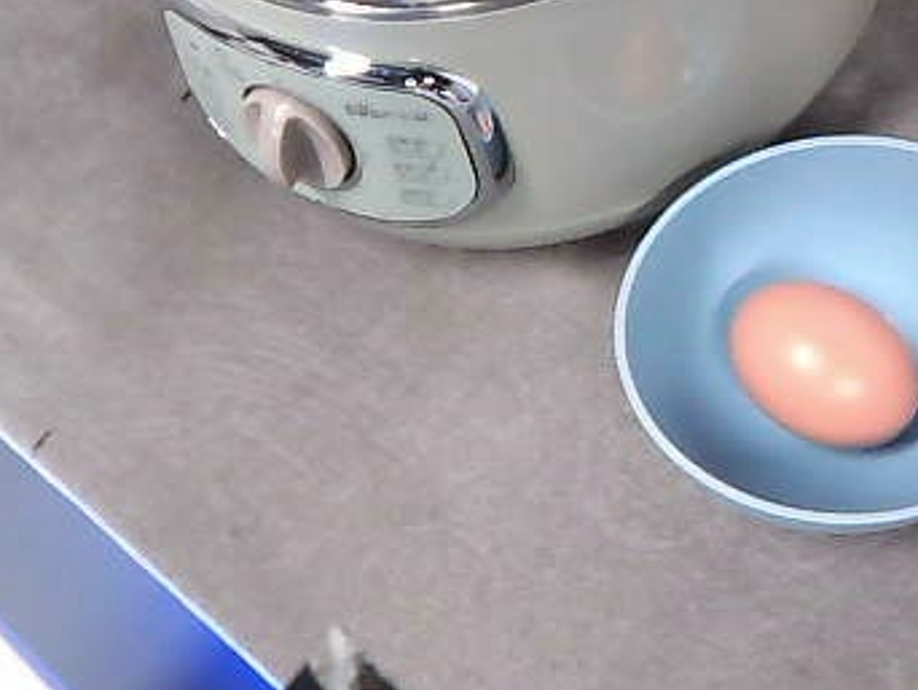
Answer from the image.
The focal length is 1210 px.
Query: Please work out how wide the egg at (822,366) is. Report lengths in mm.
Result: 59 mm
